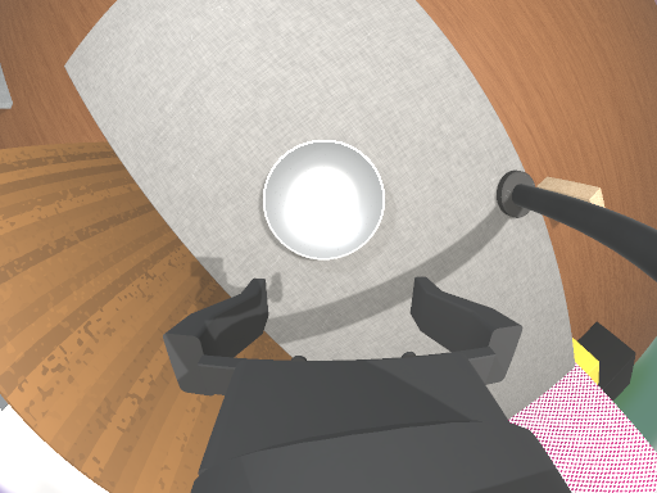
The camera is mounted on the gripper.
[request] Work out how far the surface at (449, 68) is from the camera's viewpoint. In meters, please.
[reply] 0.393 meters
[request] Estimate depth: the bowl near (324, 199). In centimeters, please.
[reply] 45.7 centimeters
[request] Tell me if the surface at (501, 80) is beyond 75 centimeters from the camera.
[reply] yes
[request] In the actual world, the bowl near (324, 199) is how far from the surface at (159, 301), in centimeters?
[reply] 52.8 centimeters
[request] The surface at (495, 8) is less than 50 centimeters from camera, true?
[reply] no
